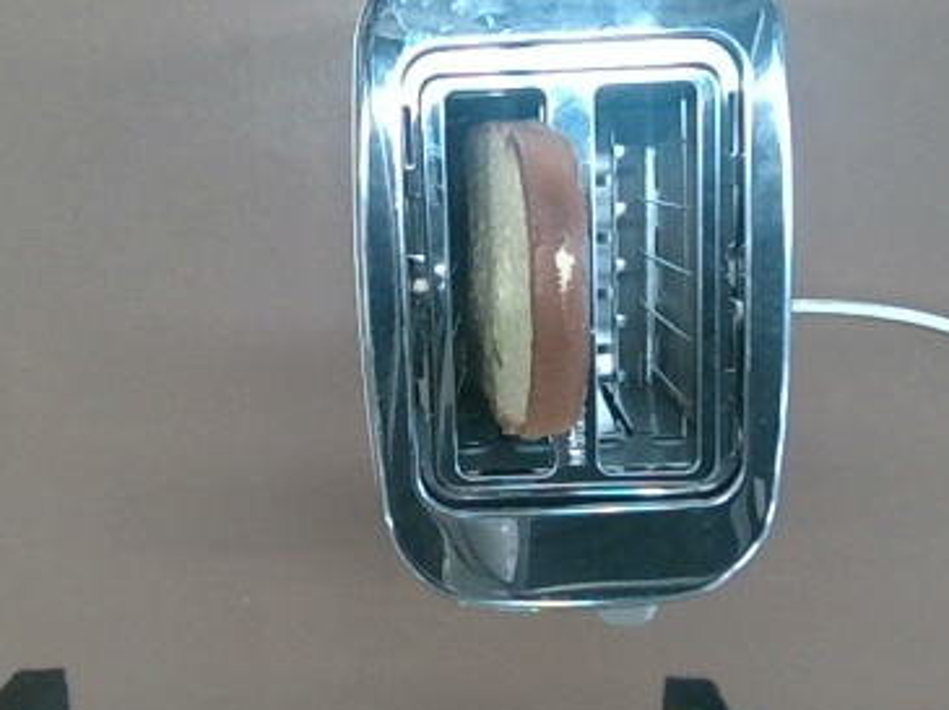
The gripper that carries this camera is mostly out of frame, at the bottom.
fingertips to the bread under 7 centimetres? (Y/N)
N
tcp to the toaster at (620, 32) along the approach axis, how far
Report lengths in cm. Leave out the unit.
19.5
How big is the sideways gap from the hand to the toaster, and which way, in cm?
right by 7.3
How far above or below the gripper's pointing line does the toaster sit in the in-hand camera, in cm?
up by 14.1
